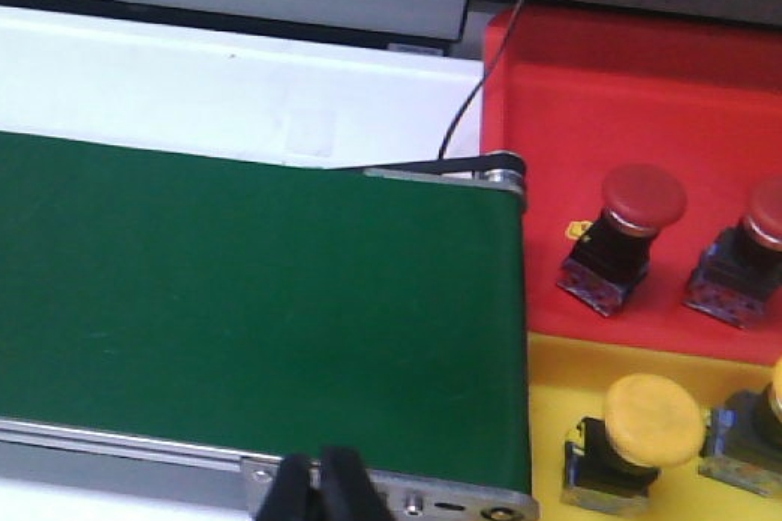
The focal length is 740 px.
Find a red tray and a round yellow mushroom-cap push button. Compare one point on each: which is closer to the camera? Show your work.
Red tray: pixel (592, 93), depth ≈ 49.7 cm
Round yellow mushroom-cap push button: pixel (652, 416), depth ≈ 28.4 cm
Depths: 28.4 < 49.7
Closer to the camera: round yellow mushroom-cap push button
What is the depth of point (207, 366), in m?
0.301
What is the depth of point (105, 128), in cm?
46.9
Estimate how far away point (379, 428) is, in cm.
28.8
